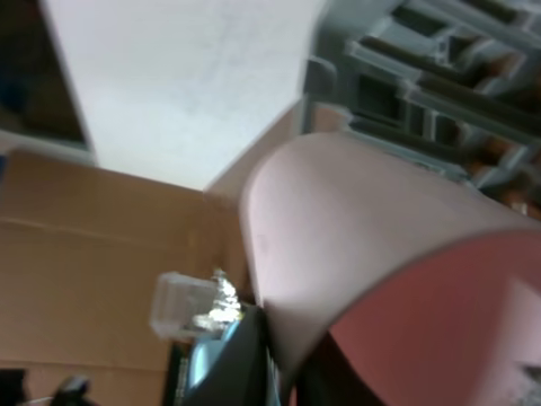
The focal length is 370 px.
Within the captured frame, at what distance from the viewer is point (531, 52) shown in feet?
0.63

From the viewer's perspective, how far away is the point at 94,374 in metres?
1.11

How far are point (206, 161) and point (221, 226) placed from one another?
17.7 centimetres

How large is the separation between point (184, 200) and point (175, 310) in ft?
1.92

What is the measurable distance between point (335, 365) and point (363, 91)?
25.0cm

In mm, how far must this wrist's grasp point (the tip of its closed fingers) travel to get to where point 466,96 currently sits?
137

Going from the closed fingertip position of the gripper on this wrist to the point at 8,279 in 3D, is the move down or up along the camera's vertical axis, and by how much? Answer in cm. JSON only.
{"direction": "down", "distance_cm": 19.0}

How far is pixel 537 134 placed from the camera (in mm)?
176

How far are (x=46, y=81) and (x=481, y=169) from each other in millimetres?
1025

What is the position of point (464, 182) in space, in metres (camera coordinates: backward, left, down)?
(-0.218, -0.116, -0.012)

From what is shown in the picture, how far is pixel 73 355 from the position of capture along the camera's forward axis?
1.09 m

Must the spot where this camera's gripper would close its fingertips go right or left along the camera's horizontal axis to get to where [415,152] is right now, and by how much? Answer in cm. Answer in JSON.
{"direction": "right", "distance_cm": 8.6}

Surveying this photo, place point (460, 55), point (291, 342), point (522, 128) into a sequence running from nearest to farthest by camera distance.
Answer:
point (291, 342) < point (522, 128) < point (460, 55)

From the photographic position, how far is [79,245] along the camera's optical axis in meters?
1.15

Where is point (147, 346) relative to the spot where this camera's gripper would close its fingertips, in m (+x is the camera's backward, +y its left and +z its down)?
(-1.074, 0.395, 0.426)

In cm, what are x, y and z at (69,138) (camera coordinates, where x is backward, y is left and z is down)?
(-116.8, 64.5, -20.8)

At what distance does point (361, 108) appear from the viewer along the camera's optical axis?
27.4 cm

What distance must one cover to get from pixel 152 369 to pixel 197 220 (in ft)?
1.64

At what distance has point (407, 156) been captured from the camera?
22.1 cm

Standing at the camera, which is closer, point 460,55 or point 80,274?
point 460,55

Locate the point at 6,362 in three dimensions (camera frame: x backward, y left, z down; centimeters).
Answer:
(-103.5, 75.2, 45.4)

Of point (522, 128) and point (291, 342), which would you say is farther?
point (522, 128)

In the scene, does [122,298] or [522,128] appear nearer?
[522,128]

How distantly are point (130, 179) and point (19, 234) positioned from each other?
0.36 meters

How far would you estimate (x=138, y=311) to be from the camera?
3.863 feet

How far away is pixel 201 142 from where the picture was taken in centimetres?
83.0

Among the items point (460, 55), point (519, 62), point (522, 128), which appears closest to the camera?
point (522, 128)
